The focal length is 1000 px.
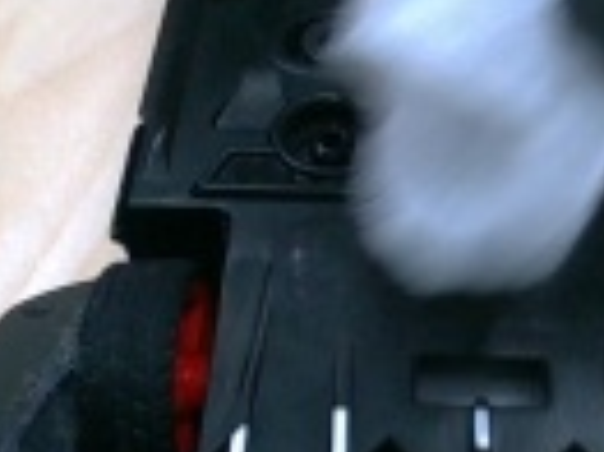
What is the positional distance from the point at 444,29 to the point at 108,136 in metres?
0.091

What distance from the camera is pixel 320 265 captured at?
0.080 metres

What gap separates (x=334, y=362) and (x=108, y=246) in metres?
0.073

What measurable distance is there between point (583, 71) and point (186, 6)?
4.5cm

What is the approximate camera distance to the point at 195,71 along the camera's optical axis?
0.096 meters

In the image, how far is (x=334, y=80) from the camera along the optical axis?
0.307 feet

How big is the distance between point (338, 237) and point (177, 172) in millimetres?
16

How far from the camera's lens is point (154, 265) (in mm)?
84

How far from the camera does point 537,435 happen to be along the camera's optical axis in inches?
2.76

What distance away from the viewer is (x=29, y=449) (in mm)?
69

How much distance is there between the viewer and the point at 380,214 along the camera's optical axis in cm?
7.5

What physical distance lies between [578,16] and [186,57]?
40 millimetres

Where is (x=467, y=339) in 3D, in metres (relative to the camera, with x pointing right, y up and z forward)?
(0.013, -0.009, 0.075)

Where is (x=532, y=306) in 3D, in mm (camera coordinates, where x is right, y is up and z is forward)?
(18, -6, 76)

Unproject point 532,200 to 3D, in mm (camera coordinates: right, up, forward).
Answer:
(18, 2, 77)

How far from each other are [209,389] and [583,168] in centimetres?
3.3

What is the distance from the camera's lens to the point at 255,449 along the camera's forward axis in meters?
0.071

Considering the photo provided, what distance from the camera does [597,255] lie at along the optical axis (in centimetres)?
7.9
